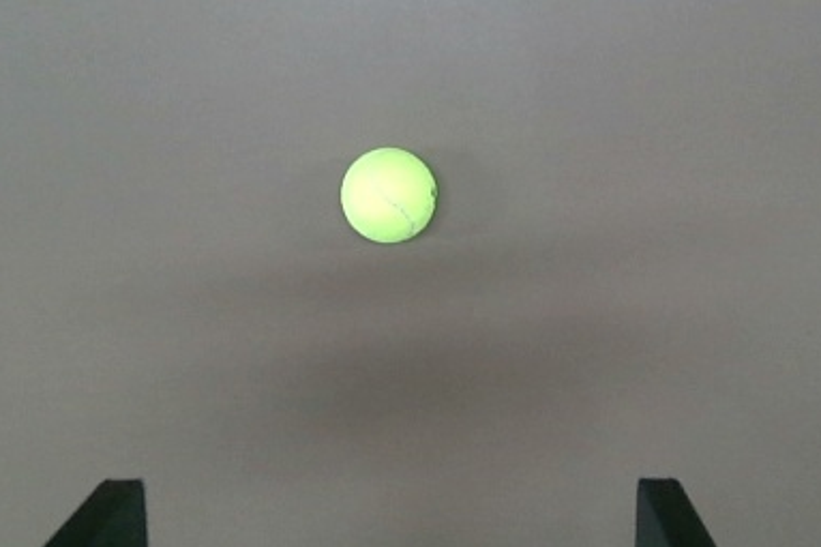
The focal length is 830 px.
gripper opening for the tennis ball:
6.4 cm
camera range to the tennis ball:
55.2 cm
